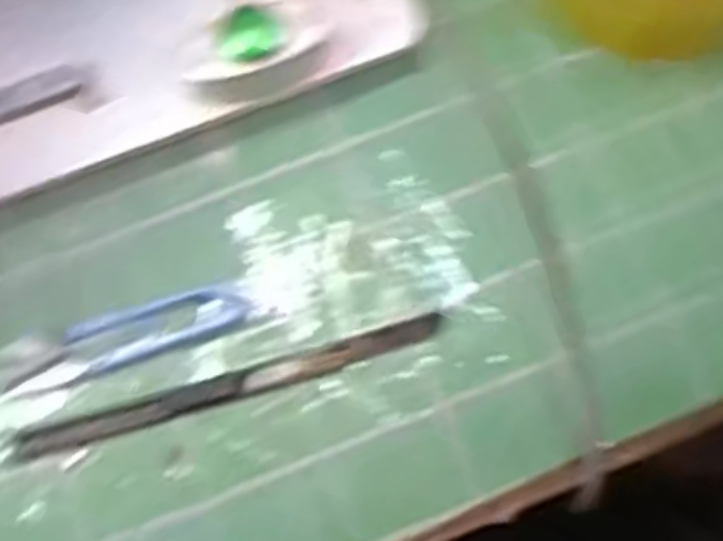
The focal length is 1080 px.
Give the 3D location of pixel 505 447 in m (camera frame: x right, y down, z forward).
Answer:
(0.055, 0.068, 0.418)

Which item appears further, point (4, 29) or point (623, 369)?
point (4, 29)

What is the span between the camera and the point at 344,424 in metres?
0.43

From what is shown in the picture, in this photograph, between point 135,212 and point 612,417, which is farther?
point 135,212

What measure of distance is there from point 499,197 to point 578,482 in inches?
4.48

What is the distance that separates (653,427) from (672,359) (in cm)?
2.7

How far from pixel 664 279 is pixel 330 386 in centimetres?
13.8

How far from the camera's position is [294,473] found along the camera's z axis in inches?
16.68

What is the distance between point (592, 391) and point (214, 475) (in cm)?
14.8

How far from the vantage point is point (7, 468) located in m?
0.43

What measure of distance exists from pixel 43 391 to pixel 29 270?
0.05 meters

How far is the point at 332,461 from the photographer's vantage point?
424 mm

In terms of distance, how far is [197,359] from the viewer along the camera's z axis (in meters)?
0.43

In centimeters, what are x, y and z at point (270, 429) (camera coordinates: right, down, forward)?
(-3.5, 6.1, 42.8)

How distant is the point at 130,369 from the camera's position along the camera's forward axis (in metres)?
0.44

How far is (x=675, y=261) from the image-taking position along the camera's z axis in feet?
1.40

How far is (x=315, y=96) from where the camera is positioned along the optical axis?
1.488 feet

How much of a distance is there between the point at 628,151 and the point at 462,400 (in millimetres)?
122

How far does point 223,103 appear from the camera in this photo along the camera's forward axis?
452 millimetres

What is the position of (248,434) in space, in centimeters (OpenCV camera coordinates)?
(-4.3, 6.3, 42.8)
